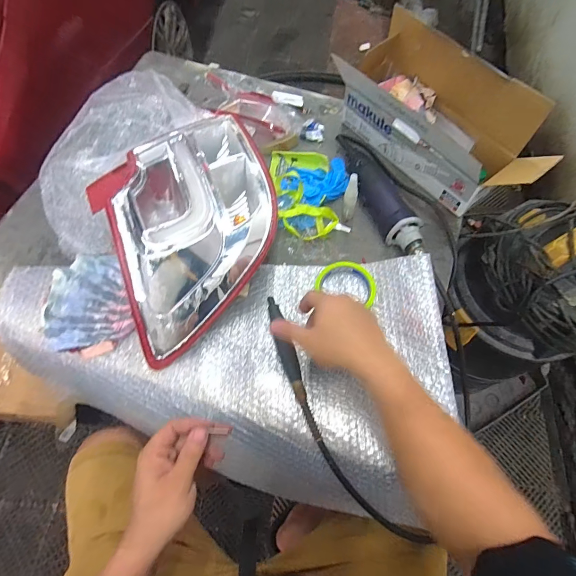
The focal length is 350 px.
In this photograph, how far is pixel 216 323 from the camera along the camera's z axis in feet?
1.802

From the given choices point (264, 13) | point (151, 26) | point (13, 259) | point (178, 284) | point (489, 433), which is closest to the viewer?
point (178, 284)

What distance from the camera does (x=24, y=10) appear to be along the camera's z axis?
4.128 feet

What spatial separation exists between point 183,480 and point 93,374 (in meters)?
0.251

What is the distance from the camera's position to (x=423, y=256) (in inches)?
21.91

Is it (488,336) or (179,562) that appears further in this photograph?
(488,336)

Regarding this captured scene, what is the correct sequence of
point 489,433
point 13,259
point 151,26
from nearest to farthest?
point 13,259 < point 489,433 < point 151,26

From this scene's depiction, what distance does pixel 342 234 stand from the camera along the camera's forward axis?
0.625 meters

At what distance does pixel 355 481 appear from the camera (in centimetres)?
46.1

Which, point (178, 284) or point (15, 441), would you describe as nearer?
point (178, 284)

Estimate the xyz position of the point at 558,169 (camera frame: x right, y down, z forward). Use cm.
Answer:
(109.9, -47.7, 140.6)

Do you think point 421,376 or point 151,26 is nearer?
point 421,376

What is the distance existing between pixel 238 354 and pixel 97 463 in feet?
0.856

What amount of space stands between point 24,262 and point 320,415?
549mm

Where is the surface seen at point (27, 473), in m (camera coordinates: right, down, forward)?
(-0.746, 0.535, 1.017)

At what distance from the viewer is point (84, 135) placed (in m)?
0.699

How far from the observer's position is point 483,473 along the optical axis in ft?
1.118

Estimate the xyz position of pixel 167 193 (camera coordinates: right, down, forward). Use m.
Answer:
(-0.191, -0.149, 0.577)

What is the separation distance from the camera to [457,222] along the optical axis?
2.066 feet

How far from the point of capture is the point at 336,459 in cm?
46.3

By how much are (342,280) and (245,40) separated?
1.865m

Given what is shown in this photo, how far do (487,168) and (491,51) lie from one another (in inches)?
88.84

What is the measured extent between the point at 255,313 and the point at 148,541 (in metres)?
0.312
